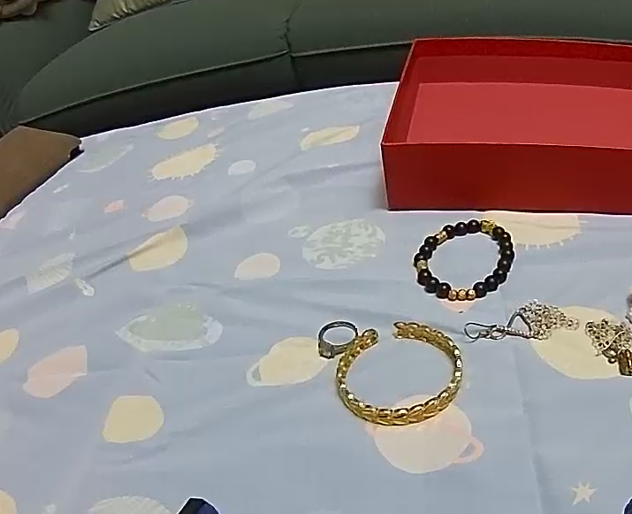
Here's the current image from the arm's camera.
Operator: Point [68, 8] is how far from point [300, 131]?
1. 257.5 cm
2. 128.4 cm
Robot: 2
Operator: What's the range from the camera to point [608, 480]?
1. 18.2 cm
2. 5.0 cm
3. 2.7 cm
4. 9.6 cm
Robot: 1
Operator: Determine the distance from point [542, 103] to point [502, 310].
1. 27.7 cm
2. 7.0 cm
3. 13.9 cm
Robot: 1
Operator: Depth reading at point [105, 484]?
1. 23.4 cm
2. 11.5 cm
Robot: 1
